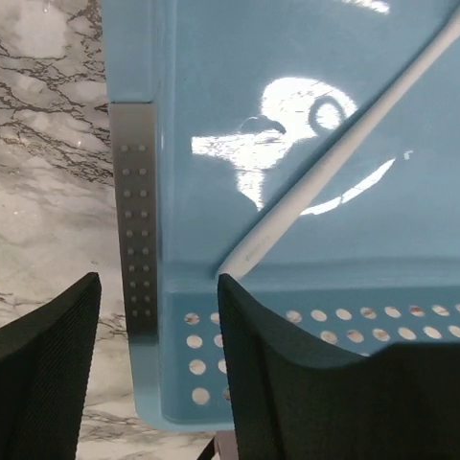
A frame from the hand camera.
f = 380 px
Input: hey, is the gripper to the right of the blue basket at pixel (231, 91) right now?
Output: No
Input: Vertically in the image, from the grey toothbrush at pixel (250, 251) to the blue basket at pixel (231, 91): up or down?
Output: Up
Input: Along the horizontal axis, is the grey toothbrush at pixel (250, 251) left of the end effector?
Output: No
